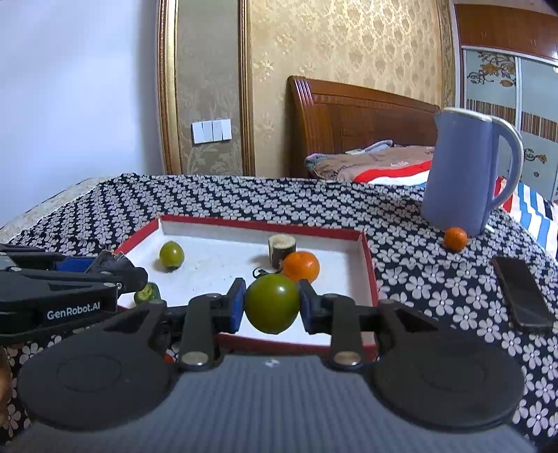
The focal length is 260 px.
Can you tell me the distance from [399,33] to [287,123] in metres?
1.353

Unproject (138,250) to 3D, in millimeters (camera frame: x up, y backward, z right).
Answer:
(-44, -347, -196)

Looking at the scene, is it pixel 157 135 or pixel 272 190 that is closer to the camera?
pixel 272 190

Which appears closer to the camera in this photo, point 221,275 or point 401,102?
point 221,275

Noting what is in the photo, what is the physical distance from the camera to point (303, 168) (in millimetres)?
1269

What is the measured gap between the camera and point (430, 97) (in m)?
1.910

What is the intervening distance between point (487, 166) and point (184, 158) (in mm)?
1039

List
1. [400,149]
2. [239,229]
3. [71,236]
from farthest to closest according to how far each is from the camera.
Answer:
[400,149], [71,236], [239,229]

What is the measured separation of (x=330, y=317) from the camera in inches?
3.68

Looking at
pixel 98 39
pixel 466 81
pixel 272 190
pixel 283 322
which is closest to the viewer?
pixel 283 322

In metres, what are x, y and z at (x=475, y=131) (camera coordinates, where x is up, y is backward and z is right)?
(0.159, -0.332, 0.360)

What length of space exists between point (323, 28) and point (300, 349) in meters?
1.567

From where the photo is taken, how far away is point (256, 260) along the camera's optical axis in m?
0.347

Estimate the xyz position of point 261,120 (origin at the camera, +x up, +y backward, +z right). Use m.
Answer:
(0.490, -1.193, -0.048)

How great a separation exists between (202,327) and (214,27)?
3.932 feet

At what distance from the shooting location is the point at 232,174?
1.177m

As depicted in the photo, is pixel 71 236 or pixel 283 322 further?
pixel 71 236

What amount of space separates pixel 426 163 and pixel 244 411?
64.38 inches

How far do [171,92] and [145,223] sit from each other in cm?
68.5

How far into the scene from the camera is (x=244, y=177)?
2.292 ft

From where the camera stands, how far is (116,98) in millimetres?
855

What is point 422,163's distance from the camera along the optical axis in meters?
1.321

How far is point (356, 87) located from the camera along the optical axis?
4.499 ft
